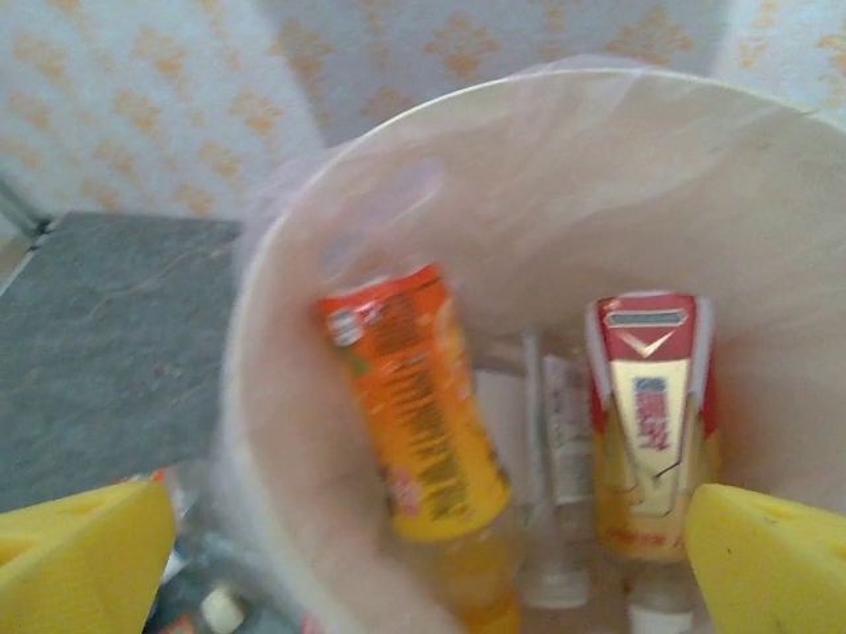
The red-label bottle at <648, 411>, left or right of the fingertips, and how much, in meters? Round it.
Right 0.11 meters

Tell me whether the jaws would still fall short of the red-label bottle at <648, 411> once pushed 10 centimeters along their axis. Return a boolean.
True

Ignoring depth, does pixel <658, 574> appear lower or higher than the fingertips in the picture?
Lower

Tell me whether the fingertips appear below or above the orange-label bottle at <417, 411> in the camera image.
Below

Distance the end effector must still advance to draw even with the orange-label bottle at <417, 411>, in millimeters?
117 millimeters

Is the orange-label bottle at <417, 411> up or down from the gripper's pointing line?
Down

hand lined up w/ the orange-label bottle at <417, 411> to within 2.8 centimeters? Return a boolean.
False

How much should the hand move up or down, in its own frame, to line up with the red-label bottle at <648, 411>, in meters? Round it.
Down 0.09 meters

